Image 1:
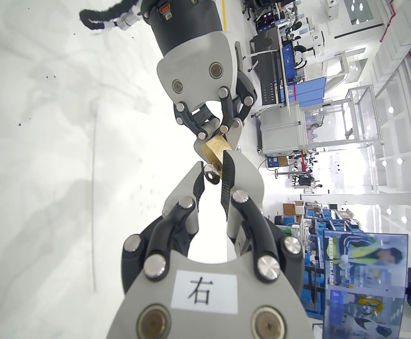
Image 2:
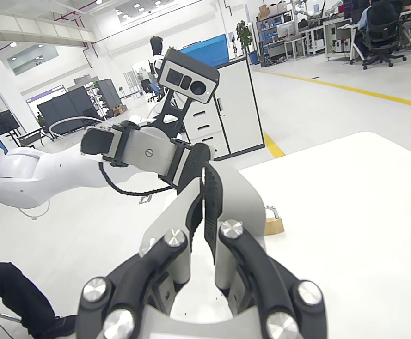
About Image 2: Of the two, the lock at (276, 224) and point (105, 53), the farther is point (105, 53).
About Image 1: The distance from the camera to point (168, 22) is 0.108 m.
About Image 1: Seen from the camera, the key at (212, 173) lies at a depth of 0.142 m.
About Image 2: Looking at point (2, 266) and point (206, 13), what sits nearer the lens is point (2, 266).
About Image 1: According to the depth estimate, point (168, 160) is 0.342 m from the camera.
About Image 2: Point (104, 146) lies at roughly 0.252 m from the camera.
